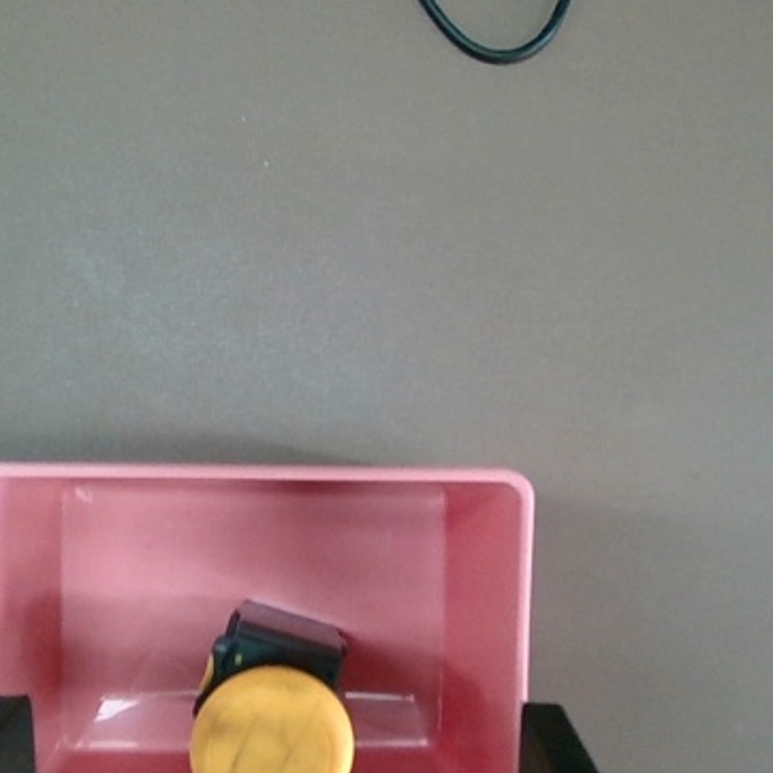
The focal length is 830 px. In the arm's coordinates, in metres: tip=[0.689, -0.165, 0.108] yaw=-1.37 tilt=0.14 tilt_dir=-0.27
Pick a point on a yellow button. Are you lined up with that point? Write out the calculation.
Yellow button: pixel (270, 746)
Spot straight below the gripper: (283, 670)
Offset right in the image: about -0.003 m
Offset up in the image: about -0.017 m
Image right, in the arm's axes = (cos(yaw), sin(yaw)) = (cos(-1.37), sin(-1.37)) = (0.199, -0.980)
Image up, in the arm's axes = (-sin(yaw), cos(yaw)) = (0.980, 0.199)
Move = offset right * image right + offset up * image up = -0.003 * (0.199, -0.980) + (-0.017) * (0.980, 0.199) = (-0.017, 0.000) m
New position = tip + move = (0.689, -0.165) + (-0.017, 0.000) = (0.672, -0.165) m
Distance to move = sqrt((-0.017)^2 + 0.000^2) = 0.017 m
Lined up (within 0.02 m)? 0.017 < 0.02, so yes
